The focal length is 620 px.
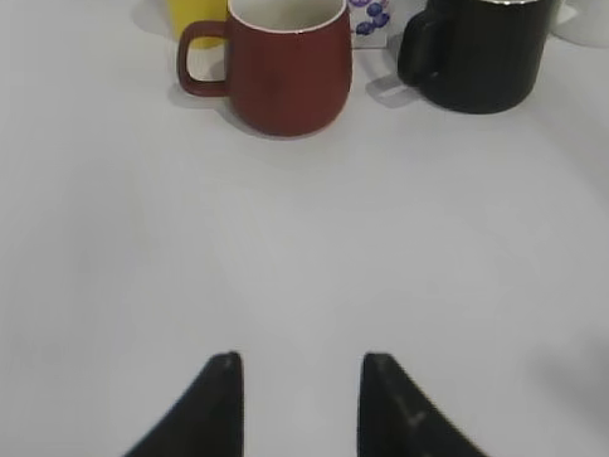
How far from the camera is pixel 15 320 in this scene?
1.081ft

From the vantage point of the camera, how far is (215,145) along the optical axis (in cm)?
42.9

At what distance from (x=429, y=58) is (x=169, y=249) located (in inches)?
8.68

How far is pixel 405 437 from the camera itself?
86 millimetres

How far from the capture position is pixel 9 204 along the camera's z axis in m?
0.389

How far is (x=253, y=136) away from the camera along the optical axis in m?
0.437

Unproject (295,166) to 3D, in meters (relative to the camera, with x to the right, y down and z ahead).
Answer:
(-0.006, -0.041, 0.414)

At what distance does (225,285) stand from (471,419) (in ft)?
0.476

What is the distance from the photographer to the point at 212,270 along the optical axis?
35.4 centimetres

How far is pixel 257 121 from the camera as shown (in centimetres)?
43.2

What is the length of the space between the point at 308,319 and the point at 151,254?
4.03 inches

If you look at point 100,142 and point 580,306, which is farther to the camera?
point 100,142

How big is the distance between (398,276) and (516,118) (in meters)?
0.175

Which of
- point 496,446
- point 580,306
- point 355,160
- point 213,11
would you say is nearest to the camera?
point 496,446

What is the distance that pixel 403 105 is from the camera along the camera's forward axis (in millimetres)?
462

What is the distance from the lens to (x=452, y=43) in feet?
1.388

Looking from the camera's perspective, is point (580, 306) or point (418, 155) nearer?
point (580, 306)

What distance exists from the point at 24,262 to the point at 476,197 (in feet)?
0.907

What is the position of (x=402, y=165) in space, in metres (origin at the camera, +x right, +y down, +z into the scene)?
(0.065, -0.042, 0.415)

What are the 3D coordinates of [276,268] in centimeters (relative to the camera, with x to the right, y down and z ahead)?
(-1.6, 2.3, 35.5)

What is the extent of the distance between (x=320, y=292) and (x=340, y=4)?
19.4 cm

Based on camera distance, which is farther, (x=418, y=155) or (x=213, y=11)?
(x=213, y=11)

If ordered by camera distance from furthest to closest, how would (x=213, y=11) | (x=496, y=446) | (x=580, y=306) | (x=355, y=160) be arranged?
(x=213, y=11) → (x=355, y=160) → (x=580, y=306) → (x=496, y=446)
